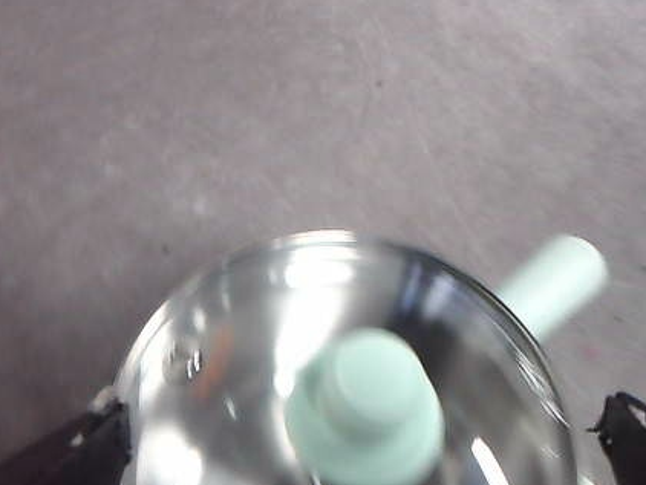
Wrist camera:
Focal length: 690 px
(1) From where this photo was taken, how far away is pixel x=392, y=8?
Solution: 616 mm
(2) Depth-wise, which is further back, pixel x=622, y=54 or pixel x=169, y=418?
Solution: pixel x=622, y=54
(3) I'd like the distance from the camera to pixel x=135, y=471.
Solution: 221 mm
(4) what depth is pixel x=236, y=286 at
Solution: 254 mm
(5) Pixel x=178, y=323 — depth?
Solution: 244 mm
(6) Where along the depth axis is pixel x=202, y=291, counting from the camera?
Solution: 251 mm
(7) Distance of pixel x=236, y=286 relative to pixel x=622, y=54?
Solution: 516 mm
